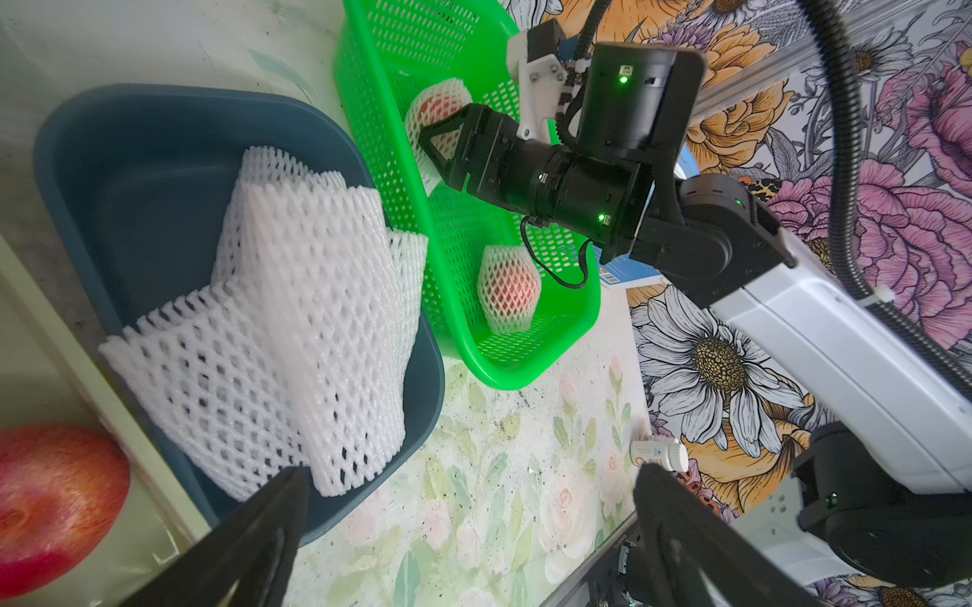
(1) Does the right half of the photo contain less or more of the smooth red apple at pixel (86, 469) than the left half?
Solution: less
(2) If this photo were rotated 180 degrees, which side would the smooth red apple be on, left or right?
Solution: right
